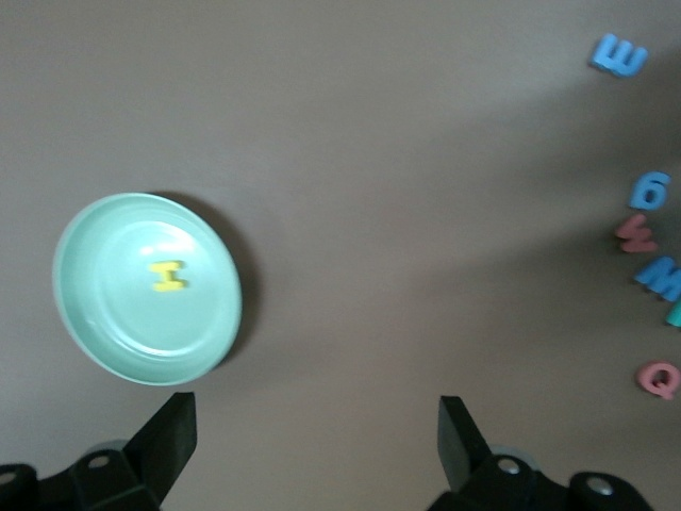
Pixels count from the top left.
**How far does the point at (601, 346) lie from the point of view of this shot?
A: 0.395 m B: 0.559 m**
A

**How far back from the lens is the point at (21, 295)?
A: 0.044 m B: 0.211 m C: 0.097 m D: 0.460 m**
D

**Checking: how far is the point at (601, 346) from the point at (21, 295)?
A: 0.617 m B: 0.294 m**
A

